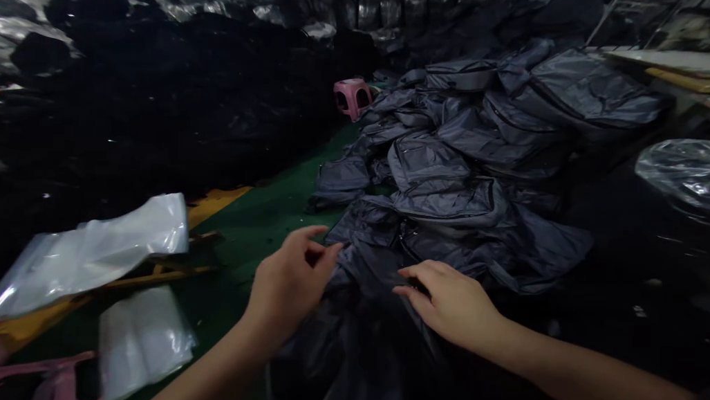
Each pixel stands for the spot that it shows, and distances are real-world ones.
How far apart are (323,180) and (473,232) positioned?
985 millimetres

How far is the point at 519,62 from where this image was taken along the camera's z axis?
75.5 cm

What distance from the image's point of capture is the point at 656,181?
0.412 meters

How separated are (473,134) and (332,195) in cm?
87.5

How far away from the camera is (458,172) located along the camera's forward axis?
0.965m

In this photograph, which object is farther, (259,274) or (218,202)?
(218,202)

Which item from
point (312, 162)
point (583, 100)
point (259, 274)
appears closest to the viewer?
point (259, 274)

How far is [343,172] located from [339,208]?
1.066 feet

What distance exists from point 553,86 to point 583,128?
0.222m

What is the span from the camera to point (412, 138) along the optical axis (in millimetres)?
1170

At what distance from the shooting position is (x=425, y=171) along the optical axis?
1.049 meters

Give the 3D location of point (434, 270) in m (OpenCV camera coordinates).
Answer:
(0.091, 0.106, 0.237)

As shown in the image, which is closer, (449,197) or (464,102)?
(449,197)

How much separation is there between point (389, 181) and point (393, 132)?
0.413m

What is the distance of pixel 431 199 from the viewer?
97.2cm

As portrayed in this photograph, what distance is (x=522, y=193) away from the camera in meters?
0.840

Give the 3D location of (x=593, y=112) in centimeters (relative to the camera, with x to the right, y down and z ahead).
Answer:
(83.0, -40.6, 63.6)

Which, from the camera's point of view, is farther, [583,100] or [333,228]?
[333,228]

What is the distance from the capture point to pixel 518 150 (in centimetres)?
87.2

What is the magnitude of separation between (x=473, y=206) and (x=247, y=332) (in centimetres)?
84.9

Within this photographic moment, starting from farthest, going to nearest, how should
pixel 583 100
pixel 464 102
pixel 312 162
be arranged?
pixel 312 162, pixel 464 102, pixel 583 100

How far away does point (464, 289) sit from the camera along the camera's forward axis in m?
0.209

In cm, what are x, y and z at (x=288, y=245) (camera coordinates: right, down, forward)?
(-6.6, 6.1, 23.8)
